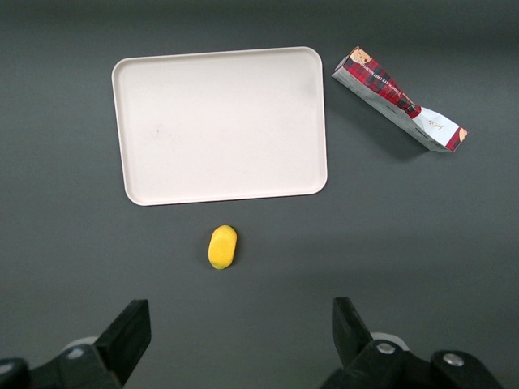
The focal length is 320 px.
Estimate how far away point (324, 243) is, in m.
0.609
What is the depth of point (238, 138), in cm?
59.1
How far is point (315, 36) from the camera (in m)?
0.565
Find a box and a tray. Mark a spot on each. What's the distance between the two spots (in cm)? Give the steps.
Box: pixel (396, 97), depth ~ 49.8 cm
Tray: pixel (220, 122), depth ~ 58.7 cm
Gap in the image plane ~ 29.3 cm
Depth gap = 58.7 - 49.8 = 8.9 cm
Straight-line distance = sqrt(gap in the image plane**2 + depth gap**2) = sqrt(29.3**2 + 8.9**2) = 30.6 cm
